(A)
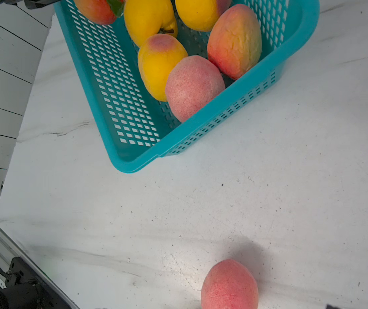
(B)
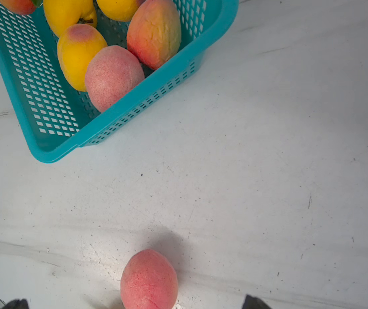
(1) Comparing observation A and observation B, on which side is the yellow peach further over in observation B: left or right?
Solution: left
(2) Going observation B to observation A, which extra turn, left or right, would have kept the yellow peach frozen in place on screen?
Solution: right
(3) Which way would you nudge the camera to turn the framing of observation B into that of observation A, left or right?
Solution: left
